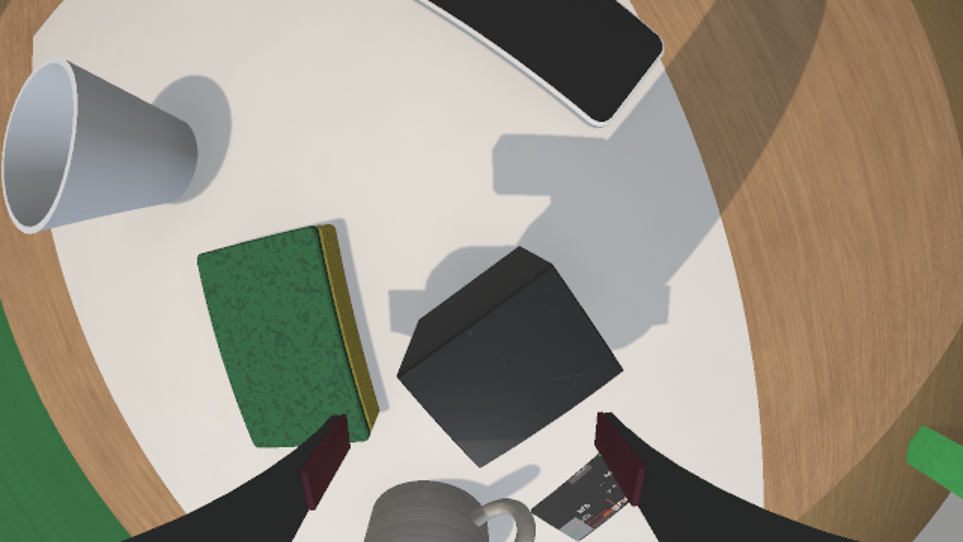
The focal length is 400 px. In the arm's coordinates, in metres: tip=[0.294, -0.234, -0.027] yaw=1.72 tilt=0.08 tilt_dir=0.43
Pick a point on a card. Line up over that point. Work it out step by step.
Card: pixel (583, 500)
Spot straight below the gripper: (471, 417)
Gap right in the picture ≈ 0.075 m
Gap up in the picture ≈ -0.113 m
Picture right, in the arm's axes = (cos(yaw), sin(yaw)) = (cos(1.72), sin(1.72)) = (-0.149, 0.989)
Picture up, in the arm's axes = (-sin(yaw), cos(yaw)) = (-0.989, -0.149)
Move = gap right × picture right + gap up × picture up = 0.075 × (-0.149, 0.989) + (-0.113) × (-0.989, -0.149) = (0.101, 0.091) m
New position = tip + move = (0.294, -0.234) + (0.101, 0.091) = (0.395, -0.143) m
Distance to move = √(0.101² + 0.091²) = 0.136 m
Already lined up (within 0.02 m)? 0.136 ≥ 0.02, so no
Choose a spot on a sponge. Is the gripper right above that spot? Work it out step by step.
Sponge: pixel (289, 334)
Spot straight below the gripper: (471, 417)
Gap right in the picture ≈ -0.086 m
Gap up in the picture ≈ 0.016 m
Picture right, in the arm's axes = (cos(yaw), sin(yaw)) = (cos(1.72), sin(1.72)) = (-0.149, 0.989)
Picture up, in the arm's axes = (-sin(yaw), cos(yaw)) = (-0.989, -0.149)
Move = gap right × picture right + gap up × picture up = -0.086 × (-0.149, 0.989) + 0.016 × (-0.989, -0.149) = (-0.003, -0.087) m
New position = tip + move = (0.294, -0.234) + (-0.003, -0.087) = (0.291, -0.321) m
Distance to move = √((-0.003)² + (-0.087)²) = 0.087 m
Lined up (within 0.02 m)? 0.087 ≥ 0.02, so no
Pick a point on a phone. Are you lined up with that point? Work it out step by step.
Phone: pixel (565, 47)
Spot straight below the gripper: (471, 417)
Gap right in the picture ≈ 0.051 m
Gap up in the picture ≈ 0.161 m
Picture right, in the arm's axes = (cos(yaw), sin(yaw)) = (cos(1.72), sin(1.72)) = (-0.149, 0.989)
Picture up, in the arm's axes = (-sin(yaw), cos(yaw)) = (-0.989, -0.149)
Move = gap right × picture right + gap up × picture up = 0.051 × (-0.149, 0.989) + 0.161 × (-0.989, -0.149) = (-0.167, 0.026) m
New position = tip + move = (0.294, -0.234) + (-0.167, 0.026) = (0.127, -0.208) m
Distance to move = √((-0.167)² + 0.026²) = 0.169 m
Lined up (within 0.02 m)? 0.169 ≥ 0.02, so no
